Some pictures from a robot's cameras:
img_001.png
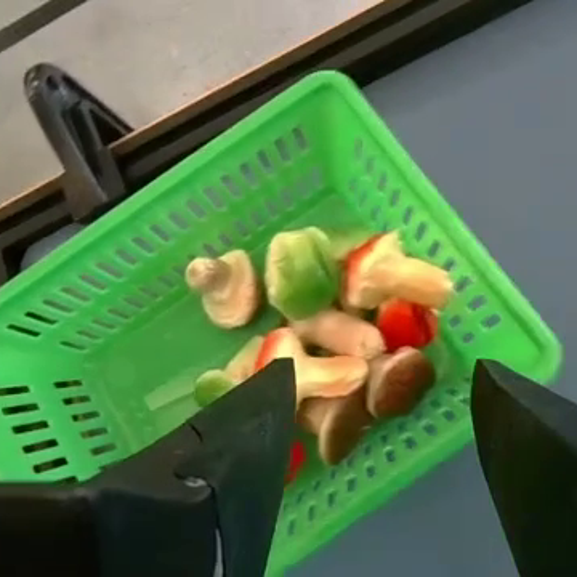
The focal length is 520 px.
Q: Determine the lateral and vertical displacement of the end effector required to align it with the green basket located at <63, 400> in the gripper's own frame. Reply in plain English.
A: About 0.111 meters left and 0.045 meters down.
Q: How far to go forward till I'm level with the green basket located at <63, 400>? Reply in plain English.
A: 0.067 meters from the fingertips.
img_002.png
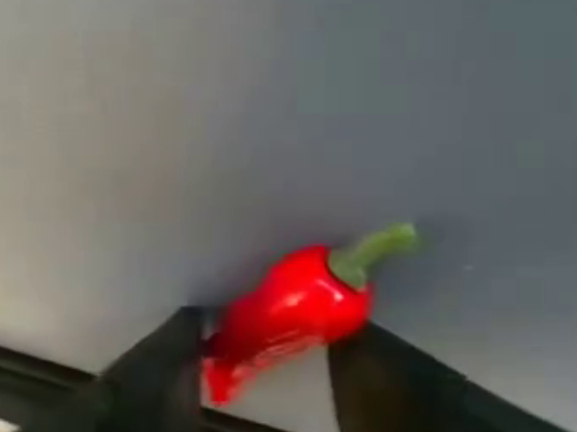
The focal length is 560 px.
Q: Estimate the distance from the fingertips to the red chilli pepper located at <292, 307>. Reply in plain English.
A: 0.015 meters.
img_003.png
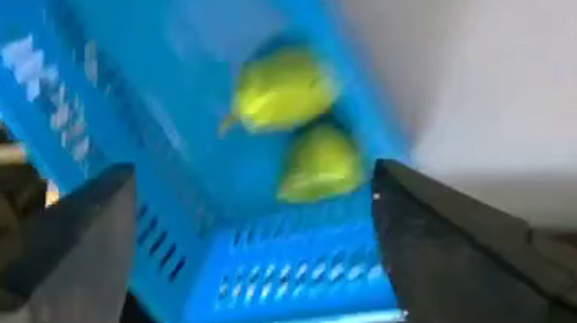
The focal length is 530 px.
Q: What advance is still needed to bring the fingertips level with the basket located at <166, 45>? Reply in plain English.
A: 0.115 meters or so.
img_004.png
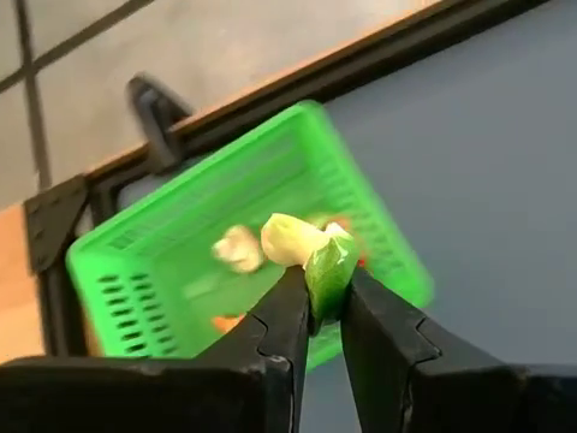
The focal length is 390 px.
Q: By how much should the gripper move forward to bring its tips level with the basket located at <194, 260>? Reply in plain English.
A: Something like 0.135 meters.
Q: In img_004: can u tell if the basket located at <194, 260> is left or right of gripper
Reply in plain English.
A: Left, judging by the image.
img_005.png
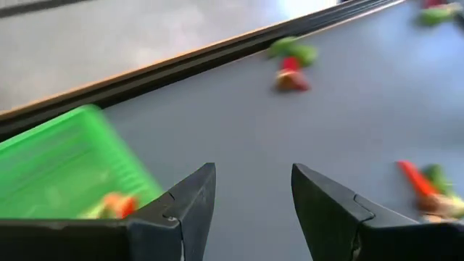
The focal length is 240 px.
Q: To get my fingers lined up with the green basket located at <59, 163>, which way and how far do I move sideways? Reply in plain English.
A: 0.169 meters left or so.
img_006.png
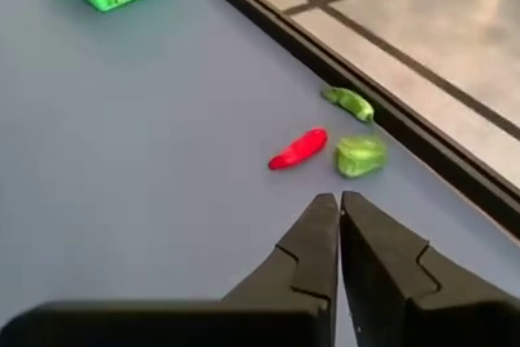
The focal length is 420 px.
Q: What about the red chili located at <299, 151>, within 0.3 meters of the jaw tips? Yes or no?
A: Yes
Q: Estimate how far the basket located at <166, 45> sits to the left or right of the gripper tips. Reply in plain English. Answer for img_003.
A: 0.031 meters left or so.
